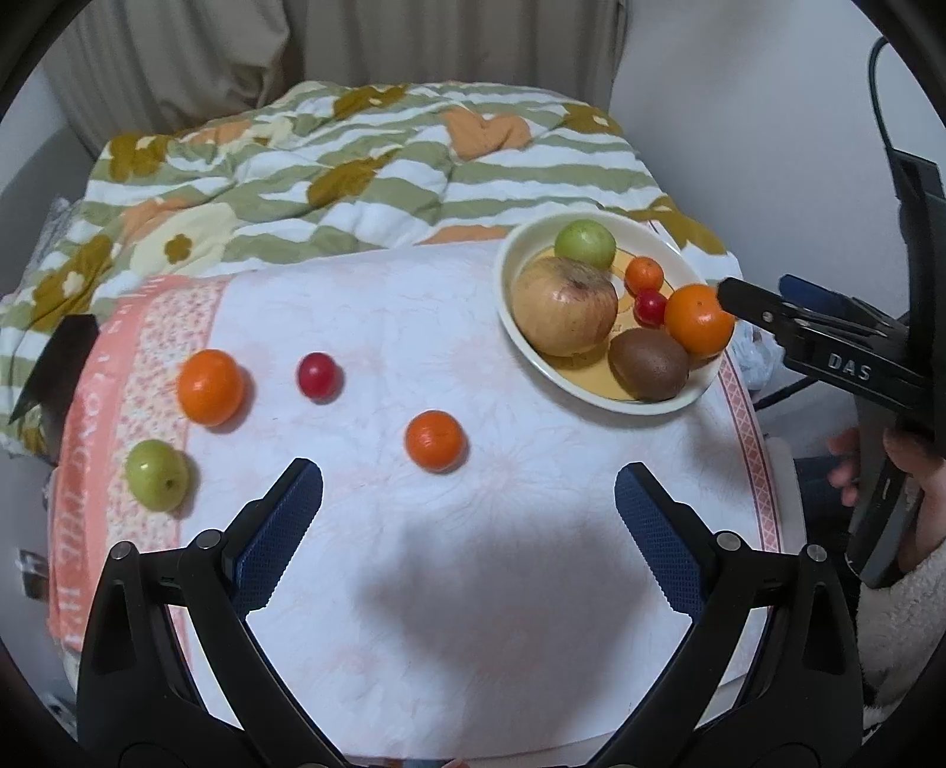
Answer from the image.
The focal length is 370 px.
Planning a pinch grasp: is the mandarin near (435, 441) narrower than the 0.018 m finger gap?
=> no
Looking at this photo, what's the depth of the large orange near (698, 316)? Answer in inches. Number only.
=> 8.9
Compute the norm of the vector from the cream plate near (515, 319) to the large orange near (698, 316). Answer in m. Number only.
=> 0.137
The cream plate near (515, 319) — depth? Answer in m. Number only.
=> 0.248
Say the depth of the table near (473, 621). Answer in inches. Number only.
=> 7.2
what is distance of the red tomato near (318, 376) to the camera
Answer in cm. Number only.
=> 23.3
